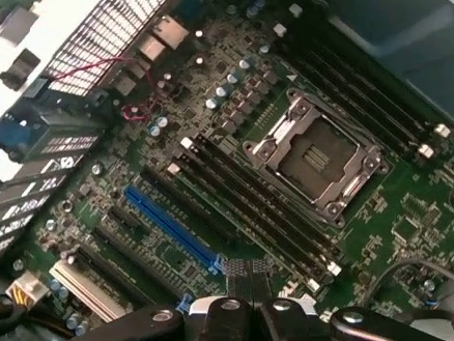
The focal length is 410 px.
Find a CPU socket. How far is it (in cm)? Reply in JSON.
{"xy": [315, 150], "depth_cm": 33.0}
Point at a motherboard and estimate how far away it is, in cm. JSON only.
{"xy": [264, 145], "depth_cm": 32.8}
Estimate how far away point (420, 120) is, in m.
0.33
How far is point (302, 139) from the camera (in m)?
0.33
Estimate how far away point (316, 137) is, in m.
0.33
